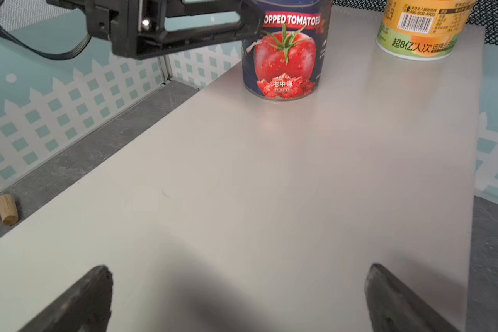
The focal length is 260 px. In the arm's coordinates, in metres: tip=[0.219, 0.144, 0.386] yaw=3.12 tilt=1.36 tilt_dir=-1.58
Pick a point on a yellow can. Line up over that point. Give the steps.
Yellow can: at (436, 2)
Going straight down, the gripper lands at: (238, 315)
Error right in the image ≈ 0.179 m
Error up in the image ≈ 0.203 m
Image right, in the arm's axes = (cos(yaw), sin(yaw)) = (cos(3.12), sin(3.12)) = (-1.000, 0.022)
Image up, in the arm's axes = (-sin(yaw), cos(yaw)) = (-0.022, -1.000)
Move = error right * image right + error up * image up = 0.179 * (-1.000, 0.022) + 0.203 * (-0.022, -1.000) = (-0.183, -0.199) m
Goal = tip + move = (0.219, 0.144) + (-0.183, -0.199) = (0.036, -0.055) m
Length of the move = sqrt((-0.183)^2 + (-0.199)^2) = 0.270 m
Lined up already (within 0.02 m)? 0.270 >= 0.02, so no
